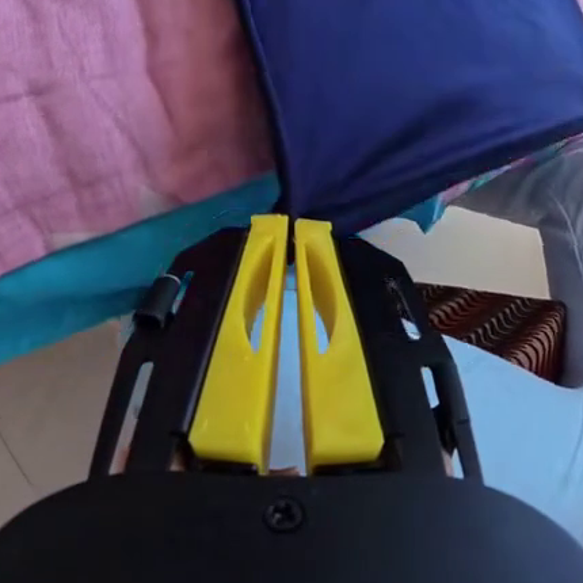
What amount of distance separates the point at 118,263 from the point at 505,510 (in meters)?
0.189

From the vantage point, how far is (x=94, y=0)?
13.4 centimetres

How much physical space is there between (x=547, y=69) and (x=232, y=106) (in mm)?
320

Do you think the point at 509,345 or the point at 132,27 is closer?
the point at 132,27

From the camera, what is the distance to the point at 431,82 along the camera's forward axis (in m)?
0.219

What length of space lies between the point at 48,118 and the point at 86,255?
69 mm

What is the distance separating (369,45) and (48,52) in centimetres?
18.1

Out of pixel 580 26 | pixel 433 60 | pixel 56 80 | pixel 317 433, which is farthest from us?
pixel 580 26

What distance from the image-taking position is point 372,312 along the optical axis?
0.295ft

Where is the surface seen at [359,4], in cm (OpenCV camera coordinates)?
(4.3, -17.5, 19.1)

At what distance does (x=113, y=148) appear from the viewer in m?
0.158

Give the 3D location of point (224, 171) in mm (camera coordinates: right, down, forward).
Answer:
(-35, -61, 188)

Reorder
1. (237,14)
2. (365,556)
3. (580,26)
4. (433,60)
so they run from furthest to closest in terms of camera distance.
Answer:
(580,26), (433,60), (237,14), (365,556)

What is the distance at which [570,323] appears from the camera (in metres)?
0.387

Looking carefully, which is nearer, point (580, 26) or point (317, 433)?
point (317, 433)

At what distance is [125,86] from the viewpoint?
152 mm

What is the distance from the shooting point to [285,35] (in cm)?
17.6

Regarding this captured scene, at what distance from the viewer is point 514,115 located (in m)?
0.259

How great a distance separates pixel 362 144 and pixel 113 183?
5.49 inches

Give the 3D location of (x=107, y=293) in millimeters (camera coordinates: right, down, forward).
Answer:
(-102, 4, 201)

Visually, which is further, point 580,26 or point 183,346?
point 580,26

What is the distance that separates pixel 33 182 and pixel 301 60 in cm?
15.2

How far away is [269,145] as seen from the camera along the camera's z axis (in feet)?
0.641
